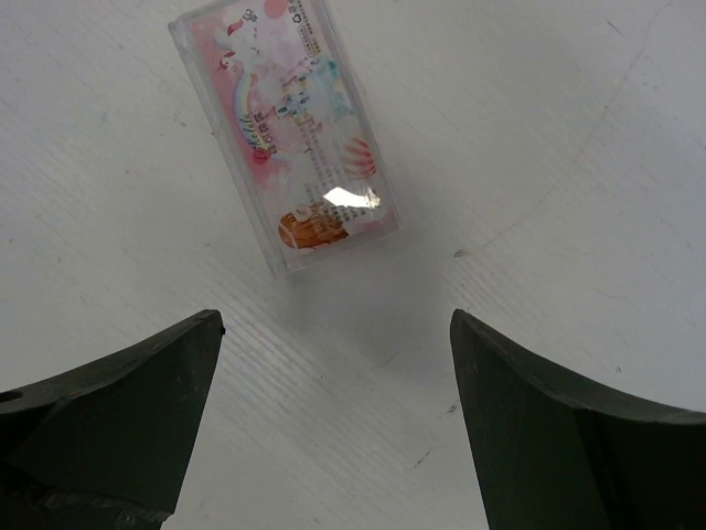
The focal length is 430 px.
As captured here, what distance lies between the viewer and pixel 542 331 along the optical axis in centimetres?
19.8

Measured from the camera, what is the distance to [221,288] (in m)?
0.204

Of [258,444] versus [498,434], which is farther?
[258,444]

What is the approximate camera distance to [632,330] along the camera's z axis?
19.5 centimetres

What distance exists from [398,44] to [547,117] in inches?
2.82

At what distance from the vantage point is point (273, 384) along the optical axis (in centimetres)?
20.8

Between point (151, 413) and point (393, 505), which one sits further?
point (393, 505)

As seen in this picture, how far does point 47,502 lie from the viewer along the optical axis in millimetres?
68

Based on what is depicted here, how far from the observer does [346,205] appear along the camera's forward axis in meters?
0.183

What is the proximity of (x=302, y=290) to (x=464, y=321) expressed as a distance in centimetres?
9.0

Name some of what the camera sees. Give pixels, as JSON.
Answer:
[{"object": "clear flat packet", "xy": [285, 133]}]

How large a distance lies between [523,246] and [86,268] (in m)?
0.205

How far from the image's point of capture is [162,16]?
0.188 m

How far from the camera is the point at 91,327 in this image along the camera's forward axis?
0.210 metres

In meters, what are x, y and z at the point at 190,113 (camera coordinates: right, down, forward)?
(-0.074, -0.071, 0.194)

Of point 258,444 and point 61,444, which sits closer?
point 61,444

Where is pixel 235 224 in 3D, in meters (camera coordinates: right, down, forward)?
(-0.054, -0.022, 0.199)

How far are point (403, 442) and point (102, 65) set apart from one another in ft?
0.734
